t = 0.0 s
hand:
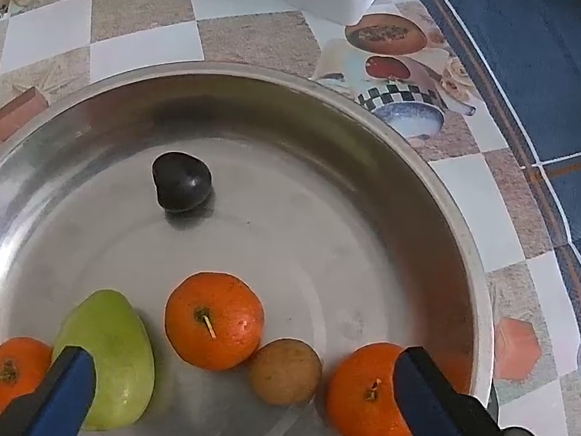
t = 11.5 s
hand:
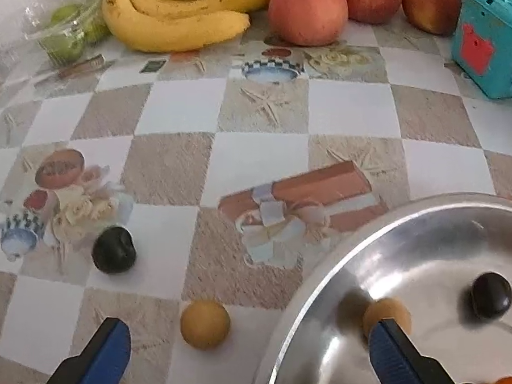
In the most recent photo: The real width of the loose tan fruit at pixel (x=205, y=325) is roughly 2.5cm.
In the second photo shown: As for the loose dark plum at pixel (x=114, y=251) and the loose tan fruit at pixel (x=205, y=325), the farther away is the loose dark plum.
